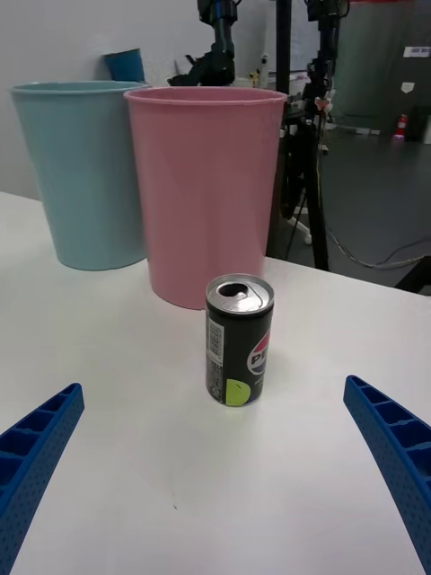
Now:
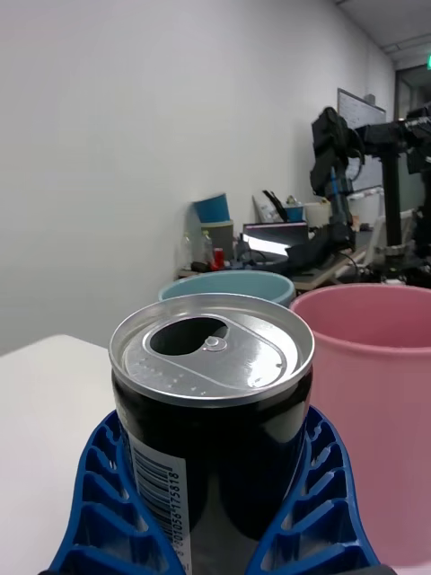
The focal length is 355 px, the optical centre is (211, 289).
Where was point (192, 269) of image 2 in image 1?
hidden
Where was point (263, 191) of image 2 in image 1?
[186, 55]
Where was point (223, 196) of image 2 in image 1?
[136, 50]
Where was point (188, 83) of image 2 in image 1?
out of view
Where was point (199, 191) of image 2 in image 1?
[111, 41]
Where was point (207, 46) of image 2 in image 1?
out of view
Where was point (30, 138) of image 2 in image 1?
out of view
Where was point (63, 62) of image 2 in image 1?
out of view
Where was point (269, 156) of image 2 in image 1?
[196, 11]
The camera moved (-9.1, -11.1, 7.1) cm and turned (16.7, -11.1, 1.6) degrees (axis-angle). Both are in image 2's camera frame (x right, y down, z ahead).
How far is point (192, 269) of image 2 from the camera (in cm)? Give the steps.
Same point in image 1: hidden, so can't triangulate
Depth by eye: about 200.2 cm
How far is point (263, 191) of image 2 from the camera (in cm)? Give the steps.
Same point in image 1: (186, 55)
Lens distortion: too large to triangulate
Depth by eye: about 263.7 cm
